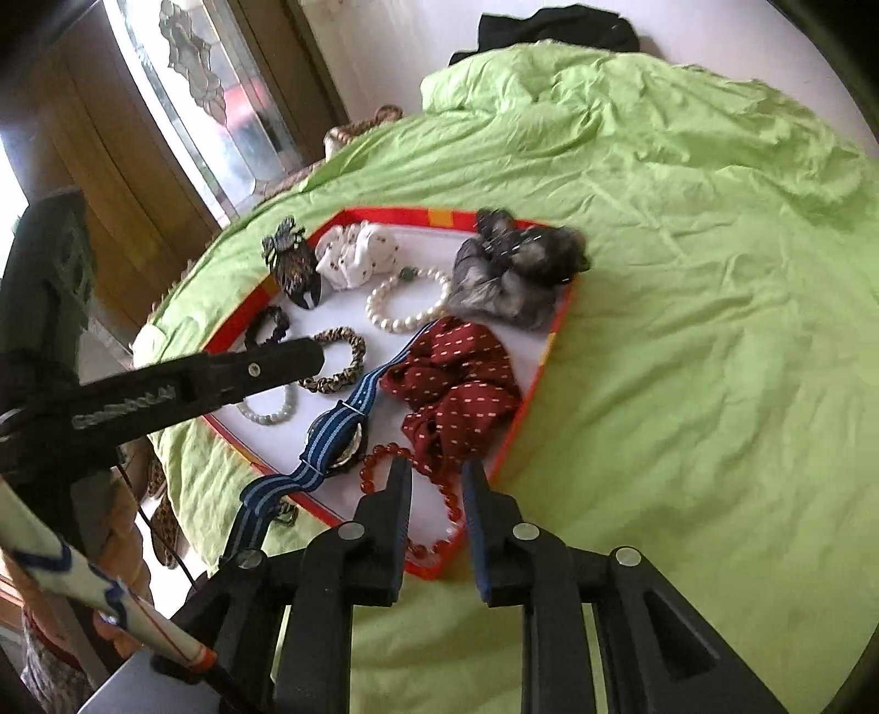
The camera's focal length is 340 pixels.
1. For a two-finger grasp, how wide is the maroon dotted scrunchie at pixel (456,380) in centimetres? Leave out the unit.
6.1
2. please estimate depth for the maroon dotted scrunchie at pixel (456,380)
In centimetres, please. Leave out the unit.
18.8
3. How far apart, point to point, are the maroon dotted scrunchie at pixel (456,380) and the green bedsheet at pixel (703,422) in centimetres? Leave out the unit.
15.7
